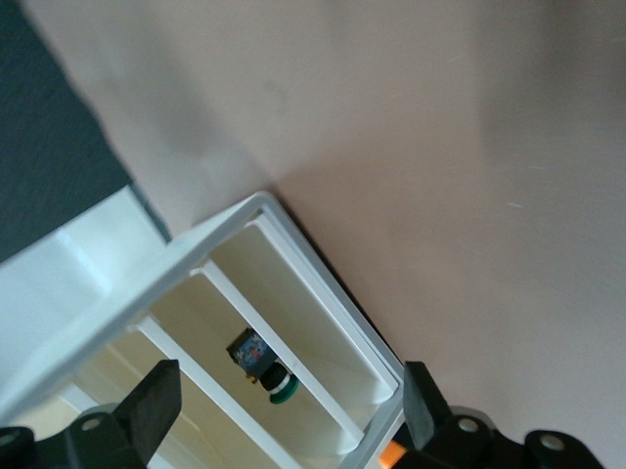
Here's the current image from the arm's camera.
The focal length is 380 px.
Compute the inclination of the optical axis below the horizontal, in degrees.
27°.
